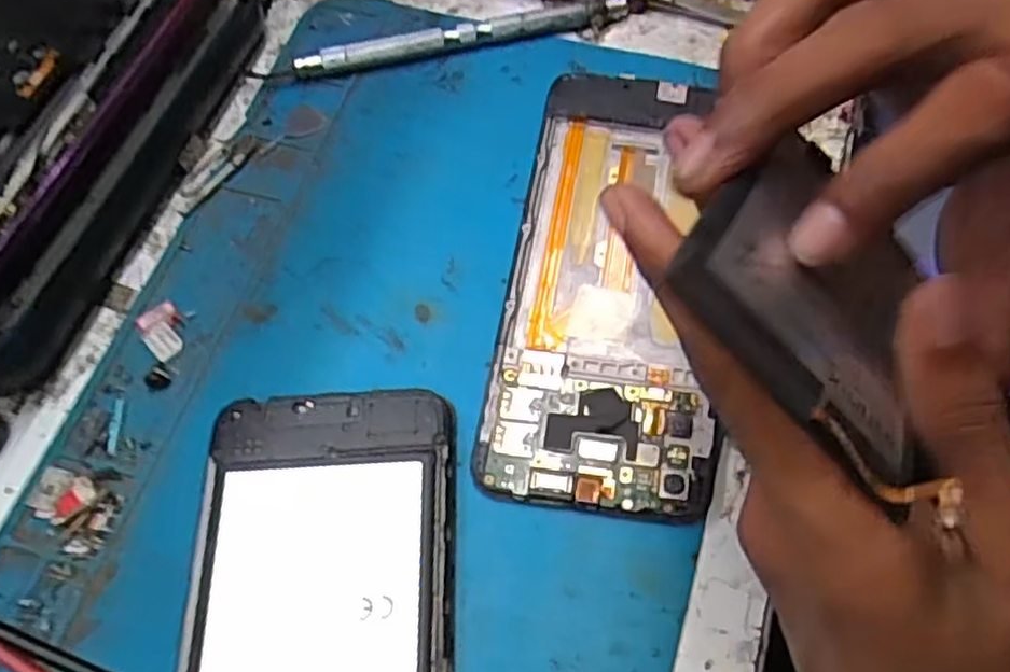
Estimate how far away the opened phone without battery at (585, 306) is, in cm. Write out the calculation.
Edge pixels: (647, 79), (588, 509)
Actual size ~ 14.7 cm
Size in pixels = sqrt((647 - 588)**2 + (509 - 79)**2) = 434 px
Focal length ~ 730 px
Distance from the camera = focal length * actual size / size in pixels = 730 * 14.7 / 434 = 24.7 cm
